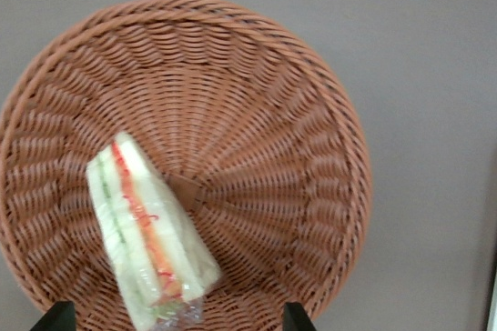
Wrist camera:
To line the gripper up with the basket at (x=278, y=135), it should move 7 centimeters right and 8 centimeters up.
From the fingertips, the distance to the sandwich at (x=149, y=243) comes to 7 centimeters.
The basket at (x=278, y=135) is at a depth of 30 centimeters.
